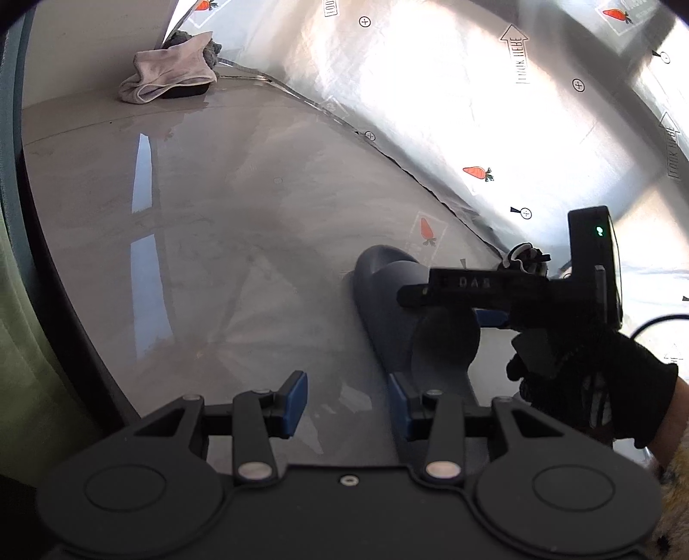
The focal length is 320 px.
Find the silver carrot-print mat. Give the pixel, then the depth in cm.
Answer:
(473,107), 57.1 cm

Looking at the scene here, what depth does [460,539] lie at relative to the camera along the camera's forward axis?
0.040 meters

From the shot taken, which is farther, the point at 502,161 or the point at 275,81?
the point at 275,81

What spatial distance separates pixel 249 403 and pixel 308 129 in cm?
60.5

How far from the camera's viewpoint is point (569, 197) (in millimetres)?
543

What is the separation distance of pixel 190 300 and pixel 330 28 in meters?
0.729

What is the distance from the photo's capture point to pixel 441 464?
6.1 cm

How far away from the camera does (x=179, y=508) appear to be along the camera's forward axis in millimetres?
43

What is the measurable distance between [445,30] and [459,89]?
0.151 meters

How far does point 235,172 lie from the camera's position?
0.365 m

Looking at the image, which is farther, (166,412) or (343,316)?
(343,316)

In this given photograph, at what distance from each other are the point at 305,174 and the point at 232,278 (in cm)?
24.6

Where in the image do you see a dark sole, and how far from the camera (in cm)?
(188, 91), 43.1 cm

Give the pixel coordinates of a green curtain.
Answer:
(26, 366)

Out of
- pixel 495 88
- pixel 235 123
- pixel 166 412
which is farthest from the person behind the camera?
pixel 495 88

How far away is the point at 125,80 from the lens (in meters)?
0.333

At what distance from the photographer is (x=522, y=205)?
0.616m

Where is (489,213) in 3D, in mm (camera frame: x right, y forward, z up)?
(313, 669, 194)

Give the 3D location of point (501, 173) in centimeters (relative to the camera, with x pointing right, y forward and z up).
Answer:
(32.7, 61.2, 27.3)

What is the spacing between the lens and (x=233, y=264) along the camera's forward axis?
0.278 m
